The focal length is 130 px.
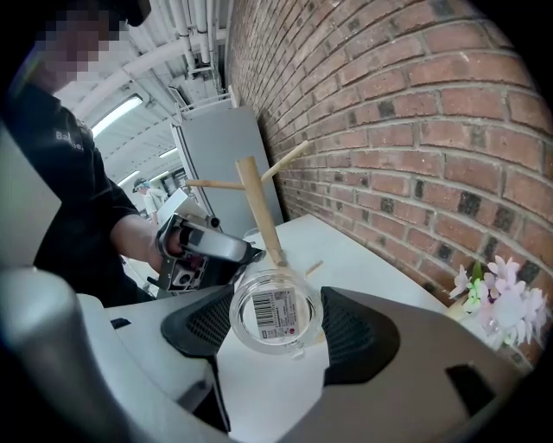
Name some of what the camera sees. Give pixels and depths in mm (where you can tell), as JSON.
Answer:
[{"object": "mug tree", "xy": [257, 208], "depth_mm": 153}, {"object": "clear cup", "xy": [275, 316]}]

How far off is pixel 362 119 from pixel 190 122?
0.93 metres

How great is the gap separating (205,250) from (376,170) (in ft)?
1.34

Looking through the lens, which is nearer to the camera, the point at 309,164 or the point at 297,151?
the point at 297,151

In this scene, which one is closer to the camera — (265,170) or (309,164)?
(309,164)

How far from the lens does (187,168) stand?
0.70 metres

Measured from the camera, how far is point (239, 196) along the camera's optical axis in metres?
0.90

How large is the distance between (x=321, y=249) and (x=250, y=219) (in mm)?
653

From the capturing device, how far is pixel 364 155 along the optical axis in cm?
29.5

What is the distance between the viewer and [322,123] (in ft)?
1.22

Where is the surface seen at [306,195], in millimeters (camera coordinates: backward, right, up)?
(-709, 159, 155)

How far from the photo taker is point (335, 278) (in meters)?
0.35

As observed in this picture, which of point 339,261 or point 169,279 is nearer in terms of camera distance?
point 169,279

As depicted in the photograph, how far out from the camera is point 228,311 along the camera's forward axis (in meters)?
0.08

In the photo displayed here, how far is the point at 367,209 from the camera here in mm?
359

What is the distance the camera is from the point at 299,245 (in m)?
0.53

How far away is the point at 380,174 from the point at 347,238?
0.28 m

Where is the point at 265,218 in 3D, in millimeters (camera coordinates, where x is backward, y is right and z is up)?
(-158, -15, 6)
